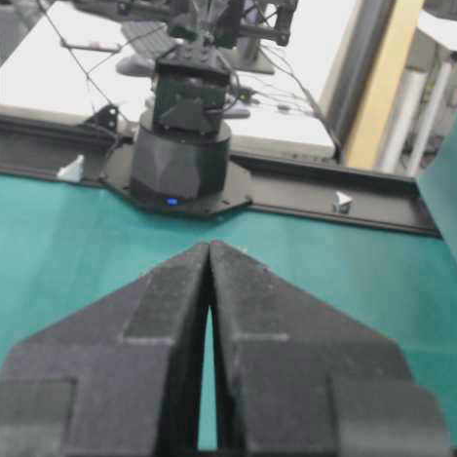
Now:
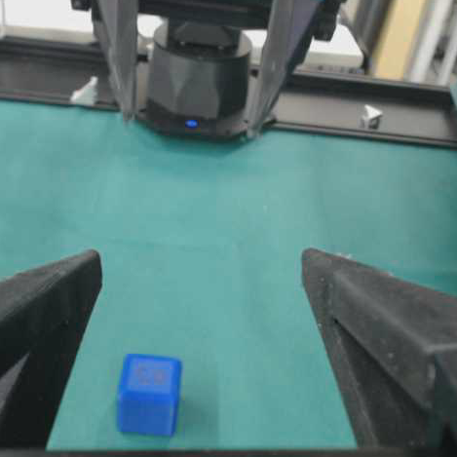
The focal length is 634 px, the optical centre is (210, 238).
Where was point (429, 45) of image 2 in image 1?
[397, 140]
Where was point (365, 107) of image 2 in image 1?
[337, 194]
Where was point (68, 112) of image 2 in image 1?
[54, 187]
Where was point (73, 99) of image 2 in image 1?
[59, 175]
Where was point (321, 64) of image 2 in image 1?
[296, 153]
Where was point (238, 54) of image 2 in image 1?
[218, 139]
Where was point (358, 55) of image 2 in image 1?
[330, 145]
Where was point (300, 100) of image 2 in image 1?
[275, 185]
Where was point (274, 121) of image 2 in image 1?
[251, 202]
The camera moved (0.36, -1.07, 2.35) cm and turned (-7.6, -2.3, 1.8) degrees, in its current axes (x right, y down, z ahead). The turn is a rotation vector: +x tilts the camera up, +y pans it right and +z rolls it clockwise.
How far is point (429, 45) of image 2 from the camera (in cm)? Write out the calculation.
Match in image 1: (397, 140)
Lens distortion: small
With the camera's turn undone = (397, 140) rotated by (7.6, 2.3, -1.8) degrees = (427, 43)
Parallax in x = 427 − 429 = -2 px, too small to triangulate
Depth by eye ≈ 173.7 cm
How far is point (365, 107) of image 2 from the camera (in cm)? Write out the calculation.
Match in image 1: (337, 194)
Lens distortion: small
With the camera's turn undone = (337, 194) rotated by (7.6, 2.3, -1.8) degrees = (364, 103)
Parallax in y = 103 − 107 = -4 px, too small to triangulate
Depth by eye ≈ 79.5 cm
